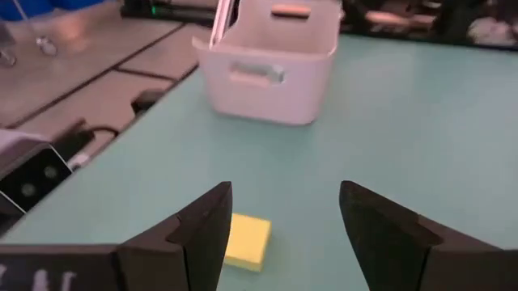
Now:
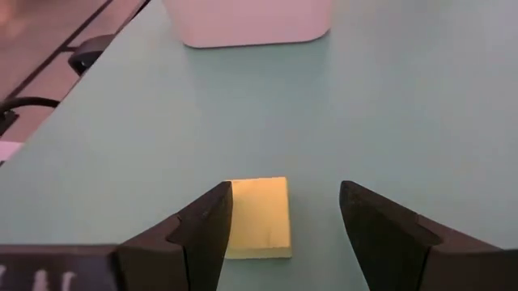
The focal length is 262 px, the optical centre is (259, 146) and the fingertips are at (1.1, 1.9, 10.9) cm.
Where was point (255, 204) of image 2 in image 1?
[241, 233]
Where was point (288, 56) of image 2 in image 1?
[282, 132]
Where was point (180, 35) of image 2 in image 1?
[212, 103]
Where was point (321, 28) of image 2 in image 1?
[308, 118]
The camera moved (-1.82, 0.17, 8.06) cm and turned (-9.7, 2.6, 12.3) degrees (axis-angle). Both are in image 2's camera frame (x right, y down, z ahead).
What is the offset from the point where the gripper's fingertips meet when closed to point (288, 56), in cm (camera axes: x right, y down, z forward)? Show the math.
Match in image 1: (282, 132)
Lens distortion: small
Without the rotation = (282, 132) rotated by (9.7, -2.6, -12.3) degrees = (262, 84)
Disparity in y = 84 - 56 = 28 px
Pixels from centre = 84 - 146 = -62 px
Depth = (focal length * move down - pixels from centre * move ahead) / disparity = (262 * 0.17 - (-62) * 8.06) / 28 = (44.54 - (-499.72)) / 28 = 544.26 / 28 = 19.4 cm
Right of the camera = (x - centre x) * depth / focal length = (288 - 259) * 19.4 / 262 = 2.1 cm
Down from the camera = (y - centre y) * depth / focal length = (56 - 146) * 19.4 / 262 = -6.7 cm
Offset = (right, down, depth) - fingertips = (2.1, -6.7, 19.4) - (1.1, 1.9, 10.9) = (1.0, -8.6, 8.5) cm
Between the fingers? no
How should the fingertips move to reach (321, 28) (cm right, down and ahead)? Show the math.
Match in image 1: (308, 118)
Lens distortion: small
Without the rotation = (308, 118) rotated by (9.7, -2.6, -12.3) degrees = (285, 64)
Disparity in x = 285 - 321 = -36 px
Pixels from centre = 285 - 259 = 26 px
Depth = (focal length * move right - pixels from centre * move ahead) / disparity = (262 * (-1.82) - 26 * 8.06) / (-36) = (-476.84 - 209.56) / (-36) = -686.4 / (-36) = 19.1 cm
Right of the camera = (x - centre x) * depth / focal length = (321 - 259) * 19.1 / 262 = 4.5 cm
Down from the camera = (y - centre y) * depth / focal length = (28 - 146) * 19.1 / 262 = -8.6 cm
Offset = (right, down, depth) - fingertips = (4.5, -8.6, 19.1) - (1.1, 1.9, 10.9) = (3.4, -10.5, 8.2) cm
Between the fingers? no
